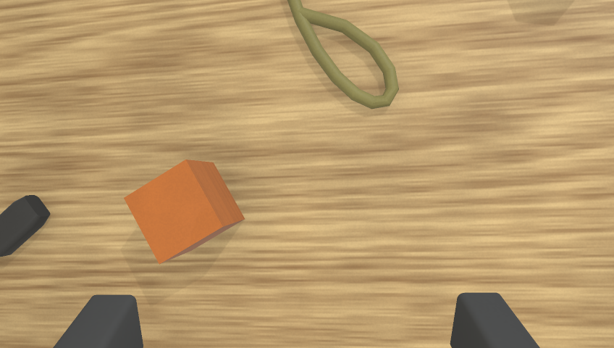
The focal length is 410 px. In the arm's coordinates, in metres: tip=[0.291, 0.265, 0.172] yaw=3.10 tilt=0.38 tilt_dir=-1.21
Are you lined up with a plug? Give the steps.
Plug: at (21, 222)
Going straight down, the gripper lands at: (329, 252)
Error right in the picture ≈ -0.144 m
Error up in the picture ≈ 0.012 m
Picture right, in the arm's axes = (cos(yaw), sin(yaw)) = (cos(3.10), sin(3.10)) = (-0.999, 0.042)
Picture up, in the arm's axes = (-sin(yaw), cos(yaw)) = (-0.042, -0.999)
Move = error right × picture right + error up × picture up = -0.144 × (-0.999, 0.042) + 0.012 × (-0.042, -0.999) = (0.143, -0.018) m
Target = tip + move = (0.291, 0.265) + (0.143, -0.018) = (0.434, 0.247) m
Length of the move = √(0.143² + (-0.018)²) = 0.144 m
Lined up (within 0.02 m)? 0.144 ≥ 0.02, so no
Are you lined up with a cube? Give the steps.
Cube: at (183, 209)
Going straight down, the gripper lands at: (329, 252)
Error right in the picture ≈ -0.055 m
Error up in the picture ≈ 0.021 m
Picture right, in the arm's axes = (cos(yaw), sin(yaw)) = (cos(3.10), sin(3.10)) = (-0.999, 0.042)
Picture up, in the arm's axes = (-sin(yaw), cos(yaw)) = (-0.042, -0.999)
Move = error right × picture right + error up × picture up = -0.055 × (-0.999, 0.042) + 0.021 × (-0.042, -0.999) = (0.054, -0.023) m
Target = tip + move = (0.291, 0.265) + (0.054, -0.023) = (0.345, 0.242) m
Length of the move = √(0.054² + (-0.023)²) = 0.059 m
Lined up (within 0.02 m)? 0.059 ≥ 0.02, so no
